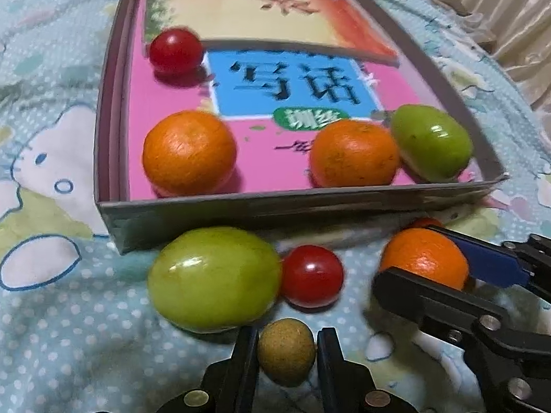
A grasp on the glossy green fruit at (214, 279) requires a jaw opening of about 49 mm.
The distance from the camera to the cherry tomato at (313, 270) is 128 mm.
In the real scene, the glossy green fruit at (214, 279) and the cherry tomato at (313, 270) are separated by 42 mm, point to point.
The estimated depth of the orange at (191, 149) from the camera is 110 mm.
